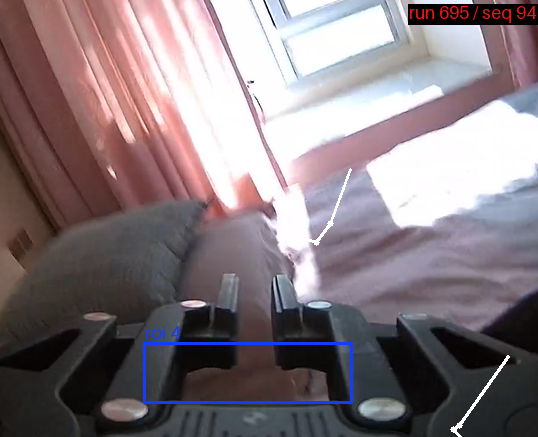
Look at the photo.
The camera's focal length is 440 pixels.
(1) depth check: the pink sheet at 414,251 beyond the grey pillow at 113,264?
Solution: Yes.
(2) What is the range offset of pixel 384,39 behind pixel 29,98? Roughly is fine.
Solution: I'd say 0.9 meters.
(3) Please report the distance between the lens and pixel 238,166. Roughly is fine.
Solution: 1.7 meters from the camera.
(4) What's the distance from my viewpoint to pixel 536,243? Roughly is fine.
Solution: Pixel 536,243 sits about 0.7 meters away.
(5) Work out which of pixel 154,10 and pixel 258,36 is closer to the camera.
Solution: The closer one is pixel 154,10.
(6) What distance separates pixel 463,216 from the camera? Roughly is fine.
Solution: I'd estimate 0.9 meters.
